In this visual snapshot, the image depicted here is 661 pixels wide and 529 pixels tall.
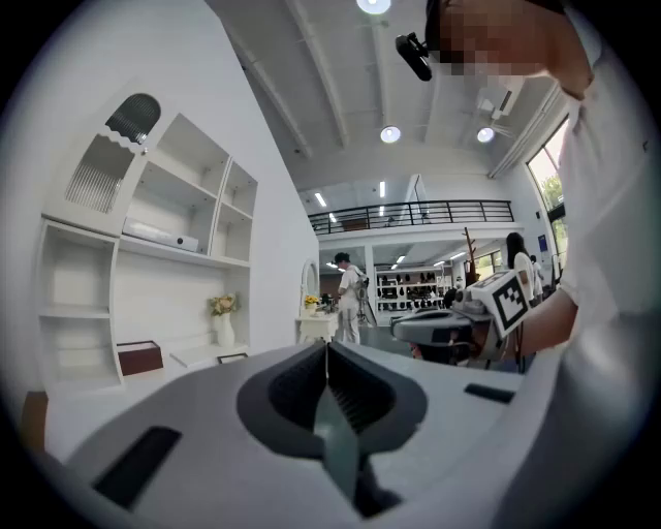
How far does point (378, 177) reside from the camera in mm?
4788

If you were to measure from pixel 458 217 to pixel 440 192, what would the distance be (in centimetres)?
116.9

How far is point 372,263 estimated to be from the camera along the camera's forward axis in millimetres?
4375

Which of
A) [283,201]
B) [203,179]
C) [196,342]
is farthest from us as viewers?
[283,201]

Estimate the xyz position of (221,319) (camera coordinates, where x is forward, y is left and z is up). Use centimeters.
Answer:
(79.2, 65.6, -34.2)

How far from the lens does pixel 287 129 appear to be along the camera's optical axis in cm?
398.6

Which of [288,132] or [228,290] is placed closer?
[228,290]

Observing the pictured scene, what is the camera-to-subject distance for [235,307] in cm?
89.2

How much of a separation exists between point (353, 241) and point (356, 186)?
228.2cm

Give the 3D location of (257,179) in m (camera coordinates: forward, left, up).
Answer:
(1.025, 0.549, 0.632)

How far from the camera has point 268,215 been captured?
1.518 m

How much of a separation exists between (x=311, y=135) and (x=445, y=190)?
16.420ft

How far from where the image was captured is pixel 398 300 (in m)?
4.465

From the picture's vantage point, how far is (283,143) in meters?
4.352

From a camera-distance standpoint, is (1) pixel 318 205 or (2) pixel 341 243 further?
(1) pixel 318 205

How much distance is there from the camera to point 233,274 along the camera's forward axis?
3.132 feet

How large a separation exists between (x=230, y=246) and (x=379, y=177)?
17.354 ft

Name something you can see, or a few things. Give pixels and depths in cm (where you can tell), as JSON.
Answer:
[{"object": "white tabletop", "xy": [191, 355]}, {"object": "white flower vase", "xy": [225, 330], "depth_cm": 78.4}]
